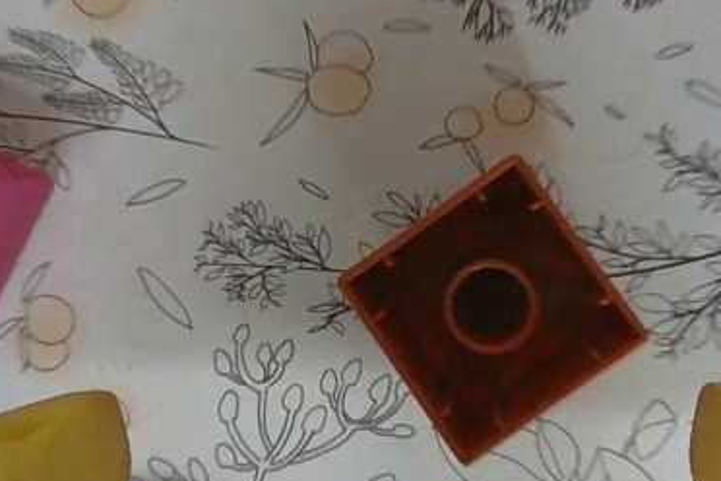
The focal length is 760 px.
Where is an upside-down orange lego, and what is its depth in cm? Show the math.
Position in the image: (491, 303)
Edge pixels: (400, 371), (584, 244)
Apparent size = √((584 - 400)² + (371 - 244)²) = 224 px
True size ≈ 3.1 cm
Depth = focal length × true size / apparent size = 760 × 3.1 / 224 = 10.5 cm
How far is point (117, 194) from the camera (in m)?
0.135
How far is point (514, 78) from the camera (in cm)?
13.0
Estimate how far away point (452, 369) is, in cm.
11.3
